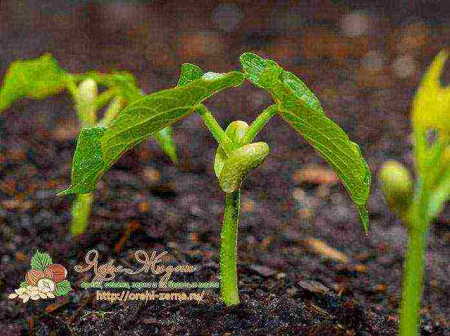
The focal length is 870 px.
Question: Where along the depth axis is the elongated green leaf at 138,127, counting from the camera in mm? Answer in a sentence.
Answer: The elongated green leaf at 138,127 is at a depth of 216 millimeters.

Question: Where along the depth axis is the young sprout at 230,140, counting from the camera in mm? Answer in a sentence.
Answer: The young sprout at 230,140 is at a depth of 225 millimeters.

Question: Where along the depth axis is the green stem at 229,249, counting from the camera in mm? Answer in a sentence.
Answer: The green stem at 229,249 is at a depth of 235 millimeters.

